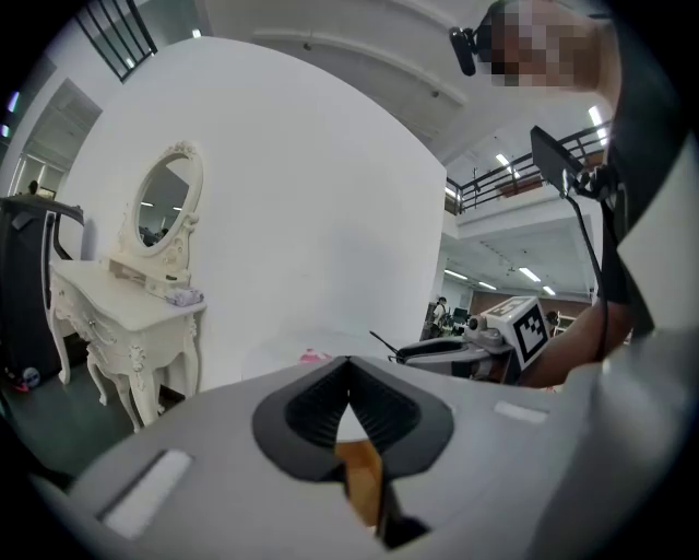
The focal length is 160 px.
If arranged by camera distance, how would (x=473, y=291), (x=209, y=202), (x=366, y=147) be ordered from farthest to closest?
(x=473, y=291), (x=366, y=147), (x=209, y=202)

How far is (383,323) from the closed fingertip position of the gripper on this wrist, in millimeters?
835

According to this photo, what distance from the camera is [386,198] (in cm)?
87.9

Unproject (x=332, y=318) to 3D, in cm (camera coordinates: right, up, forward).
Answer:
(-8.2, -20.5, 83.4)

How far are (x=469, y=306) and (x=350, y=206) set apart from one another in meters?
7.411

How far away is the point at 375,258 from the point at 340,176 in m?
0.491

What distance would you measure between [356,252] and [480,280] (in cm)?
631.1

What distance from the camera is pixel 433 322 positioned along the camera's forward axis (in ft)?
11.912

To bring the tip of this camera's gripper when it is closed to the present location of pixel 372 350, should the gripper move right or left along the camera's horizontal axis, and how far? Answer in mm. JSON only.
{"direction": "right", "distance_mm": 103}

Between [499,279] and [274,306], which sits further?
[499,279]

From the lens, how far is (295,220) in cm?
77.6

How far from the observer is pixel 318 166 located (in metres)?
0.789

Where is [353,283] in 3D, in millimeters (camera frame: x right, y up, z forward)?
(25, -25, 850)

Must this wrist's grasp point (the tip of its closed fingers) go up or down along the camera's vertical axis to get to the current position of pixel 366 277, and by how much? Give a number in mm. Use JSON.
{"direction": "up", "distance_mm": 63}

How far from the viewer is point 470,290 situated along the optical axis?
19.627 ft

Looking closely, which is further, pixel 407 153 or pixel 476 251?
pixel 476 251

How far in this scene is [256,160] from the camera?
712 millimetres

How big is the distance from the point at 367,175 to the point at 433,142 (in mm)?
5063

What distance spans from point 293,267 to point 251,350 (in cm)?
43.2

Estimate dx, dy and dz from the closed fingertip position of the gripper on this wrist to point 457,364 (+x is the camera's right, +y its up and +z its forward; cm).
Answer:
(10.9, -3.9, 3.7)

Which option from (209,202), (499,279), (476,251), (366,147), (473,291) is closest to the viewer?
(209,202)

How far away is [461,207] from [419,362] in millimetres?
3963

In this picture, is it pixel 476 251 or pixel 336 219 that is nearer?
pixel 336 219

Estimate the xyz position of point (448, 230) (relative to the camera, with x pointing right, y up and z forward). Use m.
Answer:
(1.860, 0.911, 2.739)

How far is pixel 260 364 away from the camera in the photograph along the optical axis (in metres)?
0.400

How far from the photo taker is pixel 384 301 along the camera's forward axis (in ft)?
2.934

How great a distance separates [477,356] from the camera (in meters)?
0.147
